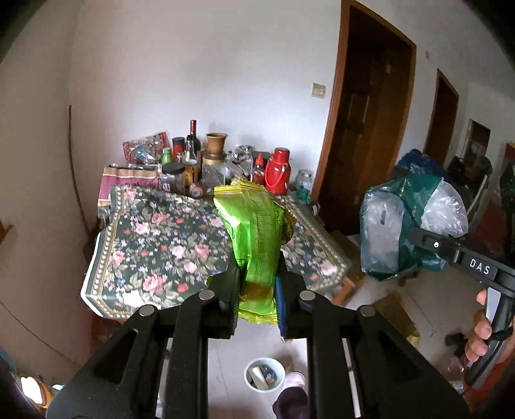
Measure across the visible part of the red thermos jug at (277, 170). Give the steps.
Real size ≈ 10.6 cm
Edges: (265, 170), (290, 171)
Size in the image = √((290 - 265)² + (171 - 170)²) = 25 px
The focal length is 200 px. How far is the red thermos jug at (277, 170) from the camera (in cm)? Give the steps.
Distance = focal length × real size / size in the image = 200 × 10.6 / 25 = 84.8 cm
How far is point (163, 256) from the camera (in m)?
0.489
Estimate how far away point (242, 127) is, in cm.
98.7
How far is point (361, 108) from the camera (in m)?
1.557
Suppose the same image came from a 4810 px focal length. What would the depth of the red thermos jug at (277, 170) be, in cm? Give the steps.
Distance = focal length × real size / size in the image = 4810 × 10.6 / 25 = 2039.4 cm
